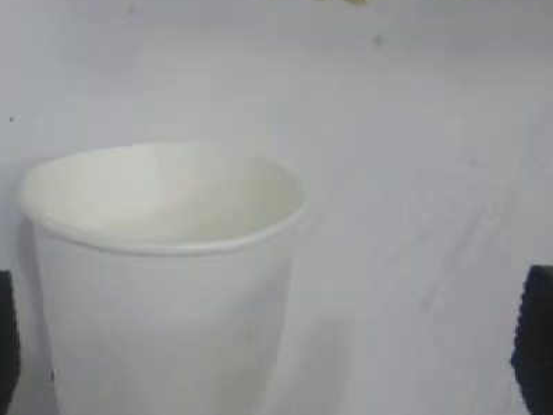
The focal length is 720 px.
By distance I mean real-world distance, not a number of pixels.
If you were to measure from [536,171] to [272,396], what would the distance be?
99mm

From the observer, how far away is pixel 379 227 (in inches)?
8.04

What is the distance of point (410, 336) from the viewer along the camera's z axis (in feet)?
0.69

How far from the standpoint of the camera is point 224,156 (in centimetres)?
20.2

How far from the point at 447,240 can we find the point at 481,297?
19 millimetres

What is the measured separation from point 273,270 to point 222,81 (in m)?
0.06

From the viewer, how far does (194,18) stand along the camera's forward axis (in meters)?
0.20

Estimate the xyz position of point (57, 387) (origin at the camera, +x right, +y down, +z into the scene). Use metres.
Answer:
(-0.065, 0.053, 0.219)

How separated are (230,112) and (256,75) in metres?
0.01

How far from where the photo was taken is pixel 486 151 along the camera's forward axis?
7.80 inches

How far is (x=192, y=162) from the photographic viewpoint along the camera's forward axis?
20.3 centimetres

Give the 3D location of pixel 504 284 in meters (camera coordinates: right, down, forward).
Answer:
(0.064, 0.022, 0.205)

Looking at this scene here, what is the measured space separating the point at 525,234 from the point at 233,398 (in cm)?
9.6

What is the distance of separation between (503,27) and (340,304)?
0.09 m

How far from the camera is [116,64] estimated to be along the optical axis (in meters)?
0.20

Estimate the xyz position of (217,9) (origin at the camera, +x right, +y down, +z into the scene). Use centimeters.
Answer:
(-1.6, -5.4, 19.4)

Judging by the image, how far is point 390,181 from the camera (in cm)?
20.1

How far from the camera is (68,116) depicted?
202 mm
